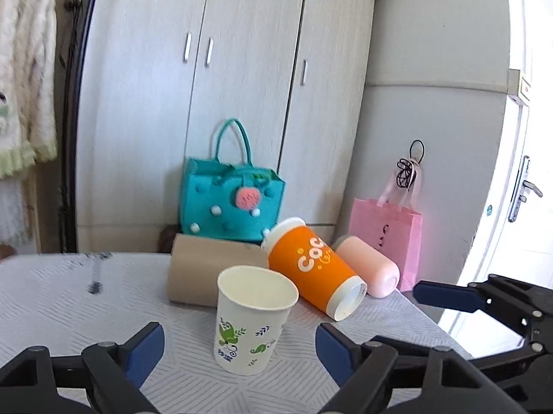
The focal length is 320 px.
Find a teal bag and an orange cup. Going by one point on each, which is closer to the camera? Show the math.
Teal bag: pixel (226, 202), depth: about 89.2 cm
Orange cup: pixel (297, 254), depth: about 39.1 cm
Compare the depths: 39.1 < 89.2
Closer to the camera: orange cup
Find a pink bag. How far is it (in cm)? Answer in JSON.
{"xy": [393, 229], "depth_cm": 95.3}
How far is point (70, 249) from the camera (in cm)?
96.5
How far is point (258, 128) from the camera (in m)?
1.03
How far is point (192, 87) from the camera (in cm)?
89.6
